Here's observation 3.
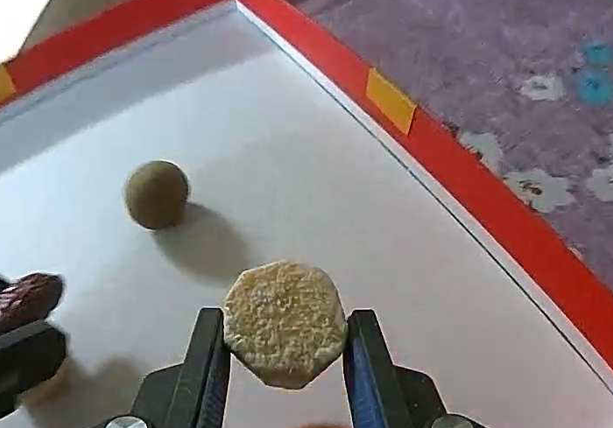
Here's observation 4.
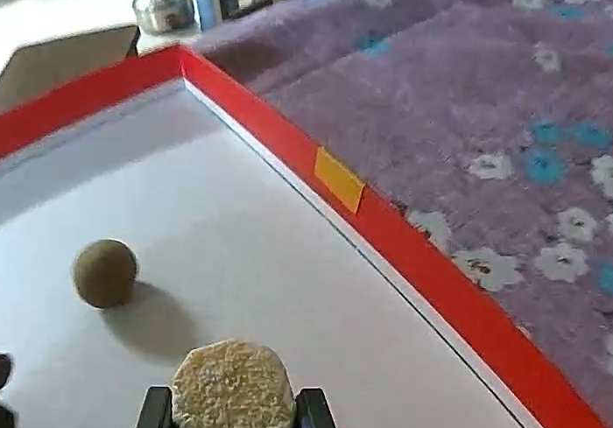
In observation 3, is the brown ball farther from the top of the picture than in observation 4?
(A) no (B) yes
(A) no
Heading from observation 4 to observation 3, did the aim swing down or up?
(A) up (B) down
(B) down
